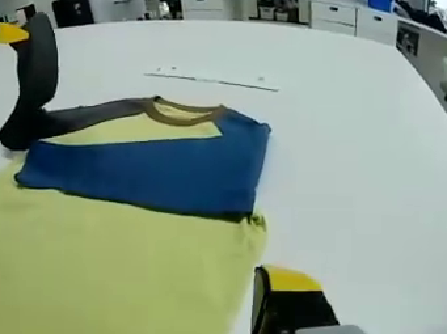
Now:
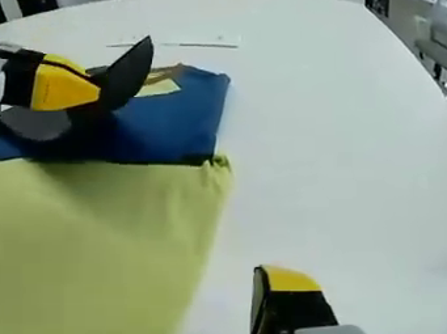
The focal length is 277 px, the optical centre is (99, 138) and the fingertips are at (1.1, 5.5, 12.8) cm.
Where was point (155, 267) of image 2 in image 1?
[183, 320]
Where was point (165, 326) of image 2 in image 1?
out of view
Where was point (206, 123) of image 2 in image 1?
[246, 176]
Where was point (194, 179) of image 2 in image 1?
[230, 236]
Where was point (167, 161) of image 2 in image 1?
[204, 214]
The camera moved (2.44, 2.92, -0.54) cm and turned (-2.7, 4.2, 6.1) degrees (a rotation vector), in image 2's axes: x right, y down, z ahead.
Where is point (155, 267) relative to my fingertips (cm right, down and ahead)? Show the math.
Same point in image 1: (183, 320)
Lens distortion: too large to triangulate
Estimated depth ~ 18.9 cm
Right of the camera ~ 4.2 cm
Down from the camera ~ 9.7 cm
From the fingertips = (right, down, depth) - fingertips = (4.2, 9.7, 18.9) - (1.1, 5.5, 12.8) = (3.1, 4.2, 6.1) cm
Would closing now pinch that exact spot? no
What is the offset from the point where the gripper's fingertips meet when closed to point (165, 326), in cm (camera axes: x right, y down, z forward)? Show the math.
Same point in image 1: out of view, so can't triangulate
Estimated depth ~ 15.0 cm
Right of the camera ~ 4.4 cm
Down from the camera ~ 12.6 cm
From the fingertips = (right, down, depth) - fingertips = (4.4, 12.6, 15.0) - (1.1, 5.5, 12.8) = (3.3, 7.1, 2.2) cm
Would closing now pinch that exact spot? no
